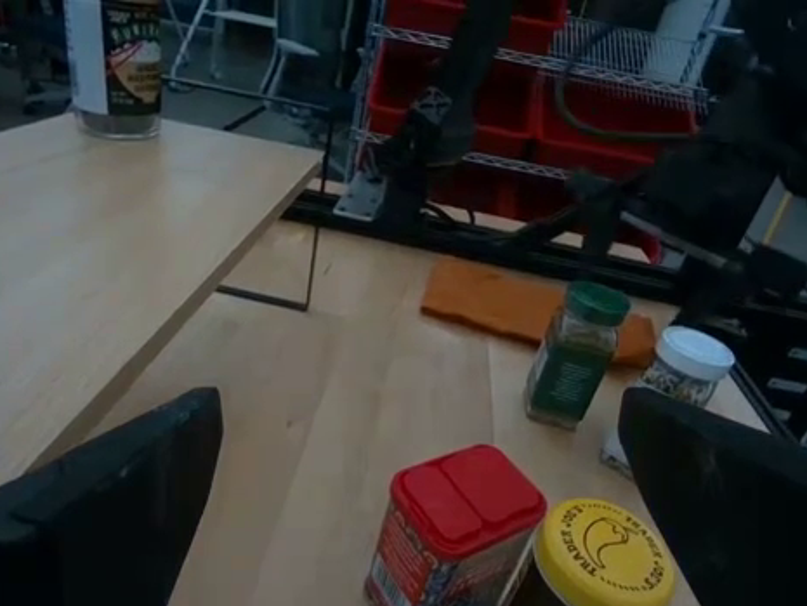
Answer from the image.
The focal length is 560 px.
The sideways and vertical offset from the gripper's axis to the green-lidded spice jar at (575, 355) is 13.3 centimetres to the right and 10.6 centimetres down.
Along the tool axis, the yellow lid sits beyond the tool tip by 6.2 centimetres.
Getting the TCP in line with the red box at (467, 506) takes 3.1 centimetres to the right and 10.5 centimetres down.
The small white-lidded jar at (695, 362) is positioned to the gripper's right.
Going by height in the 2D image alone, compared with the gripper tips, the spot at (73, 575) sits lower.
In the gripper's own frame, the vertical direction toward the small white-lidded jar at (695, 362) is down.
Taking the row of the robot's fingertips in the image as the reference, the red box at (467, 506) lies below it.
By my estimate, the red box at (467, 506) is 24.5 centimetres from the camera.
